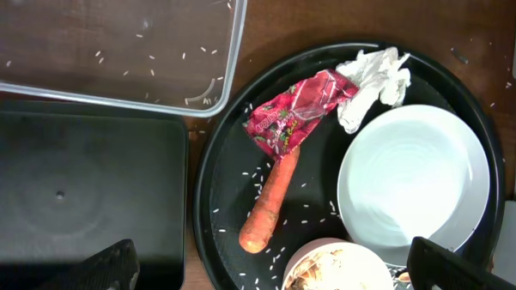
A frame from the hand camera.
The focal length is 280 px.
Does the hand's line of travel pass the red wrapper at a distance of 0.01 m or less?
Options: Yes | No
No
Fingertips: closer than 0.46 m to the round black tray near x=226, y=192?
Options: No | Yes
Yes
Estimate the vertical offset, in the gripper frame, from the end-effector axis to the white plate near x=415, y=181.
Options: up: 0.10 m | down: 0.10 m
down: 0.10 m
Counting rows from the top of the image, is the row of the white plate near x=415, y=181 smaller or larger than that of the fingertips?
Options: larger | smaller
smaller
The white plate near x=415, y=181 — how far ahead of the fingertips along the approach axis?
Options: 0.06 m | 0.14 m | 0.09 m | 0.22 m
0.22 m
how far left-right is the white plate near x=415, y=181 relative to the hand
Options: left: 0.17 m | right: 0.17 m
right: 0.17 m
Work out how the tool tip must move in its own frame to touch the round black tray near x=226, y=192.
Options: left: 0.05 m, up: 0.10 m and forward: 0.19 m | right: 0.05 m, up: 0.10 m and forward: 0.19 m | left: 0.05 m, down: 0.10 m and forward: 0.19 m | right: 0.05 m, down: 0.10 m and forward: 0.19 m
left: 0.05 m, down: 0.10 m and forward: 0.19 m
